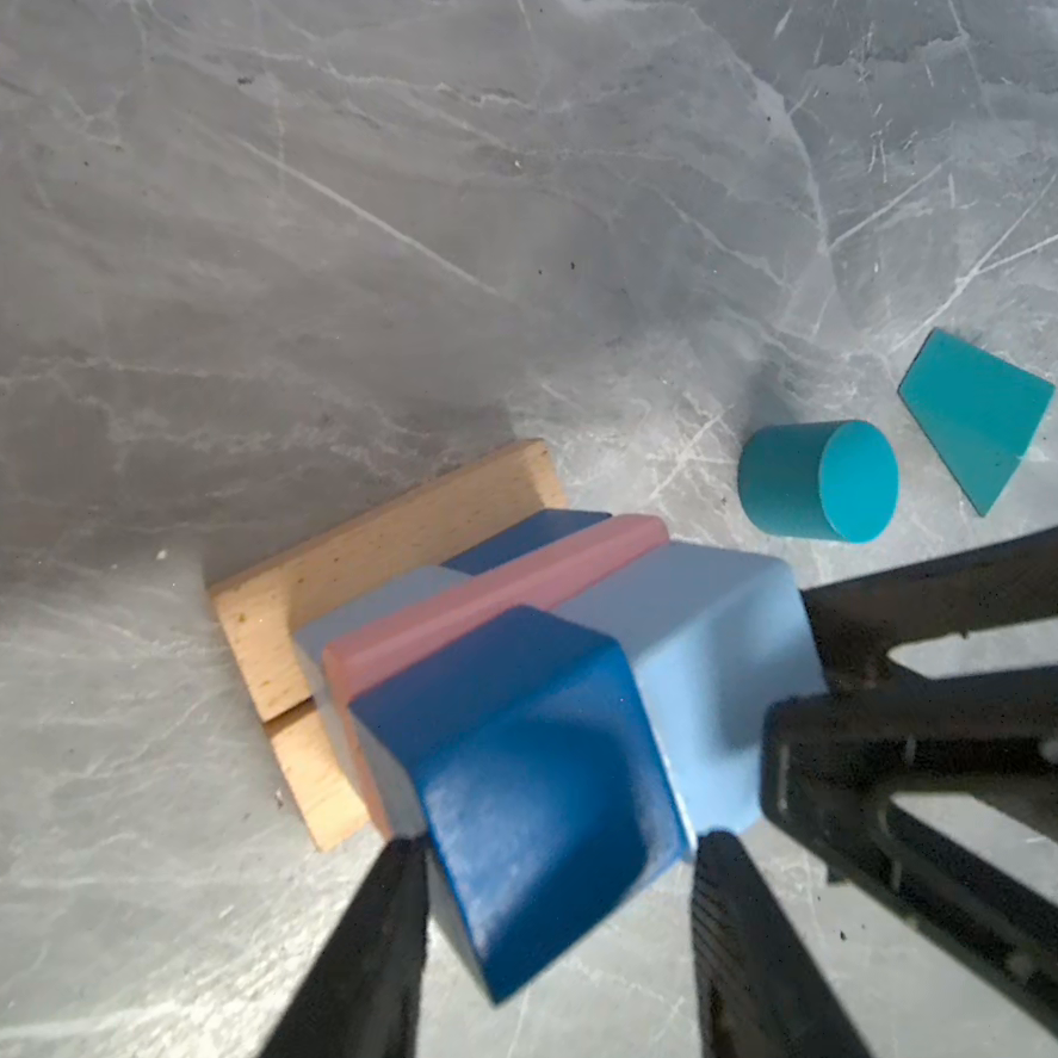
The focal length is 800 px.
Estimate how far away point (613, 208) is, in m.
0.212
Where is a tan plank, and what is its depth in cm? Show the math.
Position in the image: (326, 802)
Endpoints: (285, 715), (345, 839)
Span in the image = √((345 − 285)² + (839 − 715)²) = 138 px
True span ≈ 2.6 cm
Depth = focal length × true span / span in the image = 800 × 2.6 / 138 = 15.1 cm
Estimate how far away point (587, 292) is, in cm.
20.6
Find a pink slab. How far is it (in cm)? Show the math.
Position in the image: (564, 568)
Endpoints: (328, 681), (659, 519)
Span in the image = √((659 − 328)² + (681 − 519)²) = 369 px
True span ≈ 6.0 cm
Depth = focal length × true span / span in the image = 800 × 6.0 / 369 = 13.0 cm
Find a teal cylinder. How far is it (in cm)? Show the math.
Position in the image: (820, 478)
Endpoints: (738, 481), (898, 481)
Span in the image = 898 − 738 = 160 px
True span ≈ 4.2 cm
Depth = focal length × true span / span in the image = 800 × 4.2 / 160 = 21.0 cm
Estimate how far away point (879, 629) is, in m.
0.120
